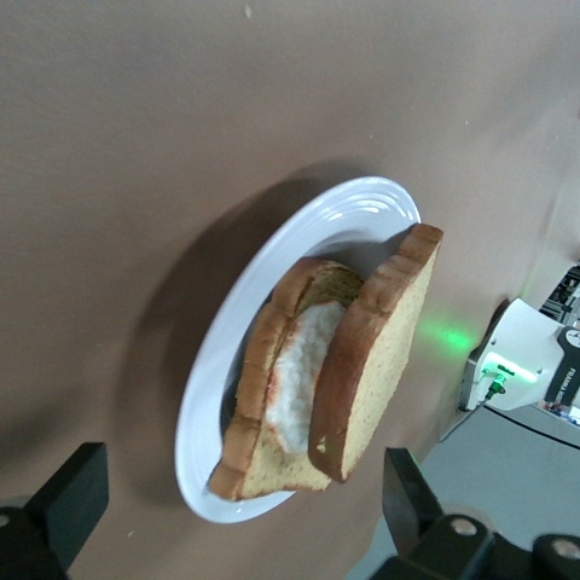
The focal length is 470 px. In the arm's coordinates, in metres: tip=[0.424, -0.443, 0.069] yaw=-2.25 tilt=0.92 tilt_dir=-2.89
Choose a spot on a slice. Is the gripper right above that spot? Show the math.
Slice: pixel (366, 357)
Where the gripper would land: (122, 368)
Offset right in the picture ~ 0.081 m
Offset up in the picture ~ -0.002 m
Picture right, in the arm's axes = (cos(yaw), sin(yaw)) = (cos(-2.25), sin(-2.25)) = (-0.628, -0.778)
Picture up, in the arm's axes = (-sin(yaw), cos(yaw)) = (0.778, -0.628)
Move = offset right * picture right + offset up * picture up = 0.081 * (-0.628, -0.778) + (-0.002) * (0.778, -0.628) = (-0.052, -0.062) m
New position = tip + move = (0.424, -0.443) + (-0.052, -0.062) = (0.372, -0.505) m
Length of the move = sqrt((-0.052)**2 + (-0.062)**2) = 0.081 m
Lined up (within 0.02 m)? 0.081 >= 0.02, so no
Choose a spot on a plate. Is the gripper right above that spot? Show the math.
Plate: pixel (353, 222)
Where the gripper would land: (122, 368)
Offset right in the picture ~ 0.128 m
Offset up in the picture ~ 0.036 m
Picture right, in the arm's axes = (cos(yaw), sin(yaw)) = (cos(-2.25), sin(-2.25)) = (-0.628, -0.778)
Picture up, in the arm's axes = (-sin(yaw), cos(yaw)) = (0.778, -0.628)
Move = offset right * picture right + offset up * picture up = 0.128 * (-0.628, -0.778) + 0.036 * (0.778, -0.628) = (-0.052, -0.122) m
New position = tip + move = (0.424, -0.443) + (-0.052, -0.122) = (0.372, -0.565) m
Length of the move = sqrt((-0.052)**2 + (-0.122)**2) = 0.133 m
Lined up (within 0.02 m)? 0.133 >= 0.02, so no
